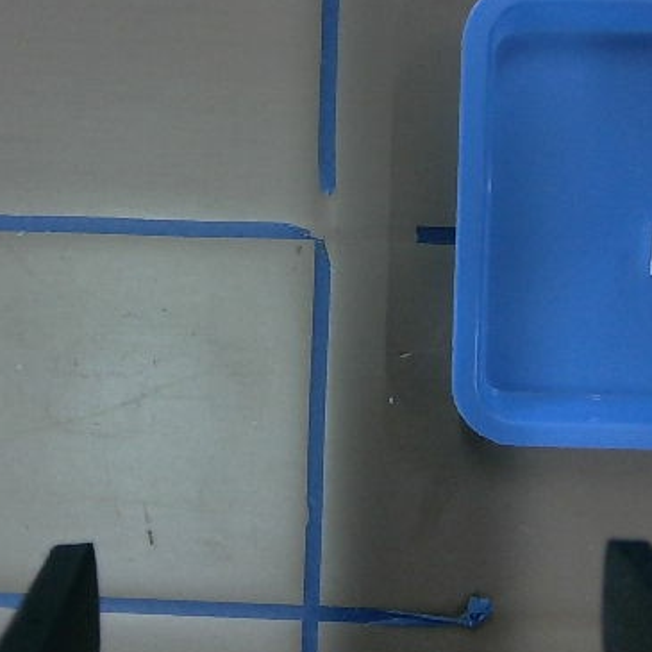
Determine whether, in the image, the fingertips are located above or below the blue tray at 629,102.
Below.
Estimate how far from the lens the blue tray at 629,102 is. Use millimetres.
493 mm.
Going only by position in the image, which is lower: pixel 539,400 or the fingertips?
The fingertips.
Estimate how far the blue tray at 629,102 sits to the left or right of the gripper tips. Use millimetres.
Right 187 mm.
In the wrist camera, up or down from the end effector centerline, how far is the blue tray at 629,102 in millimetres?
Up 109 mm.
